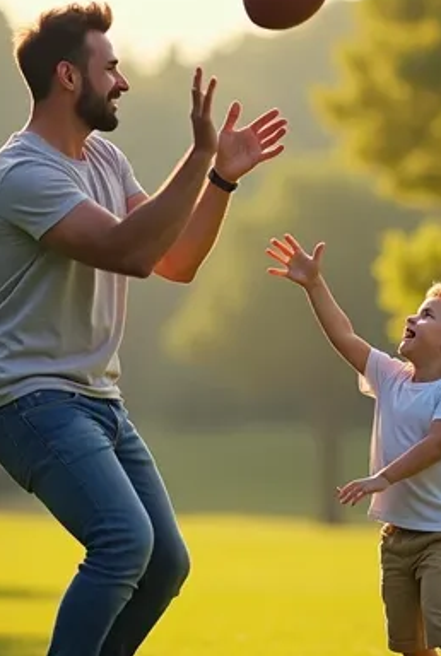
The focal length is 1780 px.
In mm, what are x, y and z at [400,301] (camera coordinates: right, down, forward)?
(2666, -391, 26371)

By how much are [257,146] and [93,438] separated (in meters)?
1.29

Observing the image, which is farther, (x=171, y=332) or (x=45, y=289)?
(x=171, y=332)

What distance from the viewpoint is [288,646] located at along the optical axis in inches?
431

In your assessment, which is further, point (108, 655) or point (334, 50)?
point (334, 50)

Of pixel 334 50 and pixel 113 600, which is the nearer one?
pixel 113 600

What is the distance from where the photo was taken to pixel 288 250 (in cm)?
691

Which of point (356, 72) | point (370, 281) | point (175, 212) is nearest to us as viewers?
point (175, 212)

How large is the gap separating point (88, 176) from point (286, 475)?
57.8 m

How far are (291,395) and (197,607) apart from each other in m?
48.3

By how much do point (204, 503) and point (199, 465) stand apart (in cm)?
723

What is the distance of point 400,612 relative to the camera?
20.7 feet

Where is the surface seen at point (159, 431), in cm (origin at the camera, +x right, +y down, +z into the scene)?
(-245, 416, 7236)

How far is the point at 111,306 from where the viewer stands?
605cm

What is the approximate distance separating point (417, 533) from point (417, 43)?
20039 millimetres

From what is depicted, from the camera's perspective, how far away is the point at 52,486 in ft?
18.9

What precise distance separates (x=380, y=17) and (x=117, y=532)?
21188 millimetres

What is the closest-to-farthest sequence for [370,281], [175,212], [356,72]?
[175,212], [356,72], [370,281]

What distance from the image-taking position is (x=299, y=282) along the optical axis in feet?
22.3

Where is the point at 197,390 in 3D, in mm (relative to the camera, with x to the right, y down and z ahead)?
(-941, 2543, 73191)

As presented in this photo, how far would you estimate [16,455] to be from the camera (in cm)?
586

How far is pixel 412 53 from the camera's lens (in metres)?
24.5

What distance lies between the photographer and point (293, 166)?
62.4 meters
